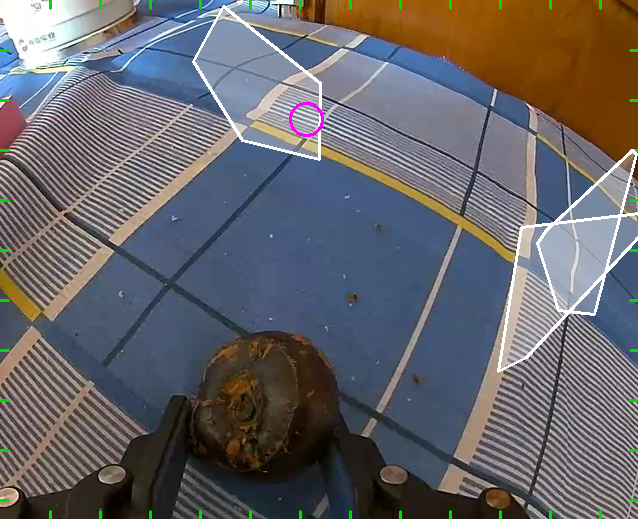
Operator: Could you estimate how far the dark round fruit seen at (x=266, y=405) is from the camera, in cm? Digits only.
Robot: 9.0
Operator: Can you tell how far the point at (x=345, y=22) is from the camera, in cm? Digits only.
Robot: 34.8
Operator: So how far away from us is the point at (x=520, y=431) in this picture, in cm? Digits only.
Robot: 12.4
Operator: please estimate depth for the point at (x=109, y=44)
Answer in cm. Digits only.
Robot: 28.0
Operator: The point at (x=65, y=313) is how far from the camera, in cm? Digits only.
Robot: 12.3
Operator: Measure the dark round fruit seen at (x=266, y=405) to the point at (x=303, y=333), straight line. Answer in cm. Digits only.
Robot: 4.9
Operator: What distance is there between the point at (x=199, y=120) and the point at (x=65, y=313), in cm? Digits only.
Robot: 13.6
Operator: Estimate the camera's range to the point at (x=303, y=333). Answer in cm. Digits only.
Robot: 13.7
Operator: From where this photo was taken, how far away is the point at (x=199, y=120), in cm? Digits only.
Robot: 20.1
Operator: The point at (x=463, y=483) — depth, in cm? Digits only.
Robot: 11.1
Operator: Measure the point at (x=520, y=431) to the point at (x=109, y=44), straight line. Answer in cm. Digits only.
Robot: 44.2
